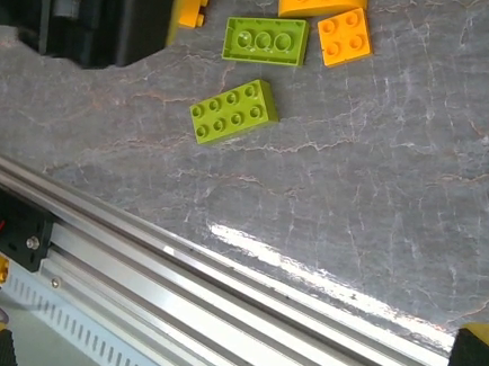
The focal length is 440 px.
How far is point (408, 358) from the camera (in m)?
0.291
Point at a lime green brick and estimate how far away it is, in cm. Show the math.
Position in the image: (241, 109)
Opposite edges: (226, 92), (240, 134)
Size in the image = √((240 - 226)² + (134 - 92)²) = 44 px
True size ≈ 3.3 cm
Distance = focal length · true size / size in the image = 440 · 3.3 / 44 = 33.0 cm
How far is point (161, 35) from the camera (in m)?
0.275
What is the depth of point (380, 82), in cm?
29.5
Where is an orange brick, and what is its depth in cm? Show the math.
Position in the image: (344, 33)
Opposite edges: (321, 44), (367, 30)
Size in the image = √((367 - 321)² + (44 - 30)²) = 48 px
True size ≈ 3.1 cm
Distance = focal length · true size / size in the image = 440 · 3.1 / 48 = 28.4 cm
